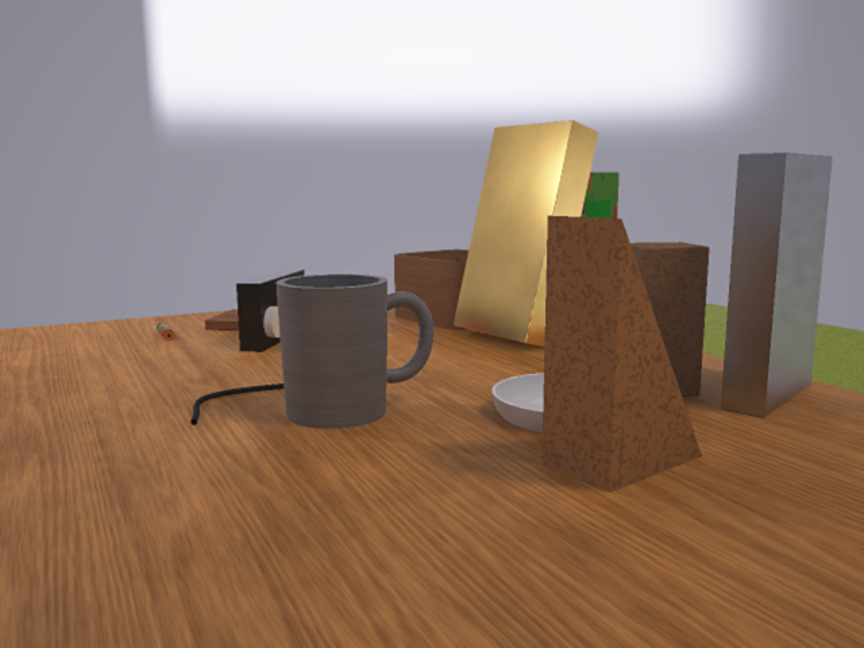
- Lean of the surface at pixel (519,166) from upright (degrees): 15°
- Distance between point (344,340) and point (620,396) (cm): 17 centimetres
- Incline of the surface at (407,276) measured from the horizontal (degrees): 90°
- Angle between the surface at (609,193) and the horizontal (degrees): 90°
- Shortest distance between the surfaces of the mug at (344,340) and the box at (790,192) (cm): 19 centimetres
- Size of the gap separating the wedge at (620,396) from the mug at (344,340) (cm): 12 centimetres
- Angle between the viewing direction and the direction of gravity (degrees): 79°
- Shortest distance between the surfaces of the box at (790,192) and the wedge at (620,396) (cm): 8 centimetres
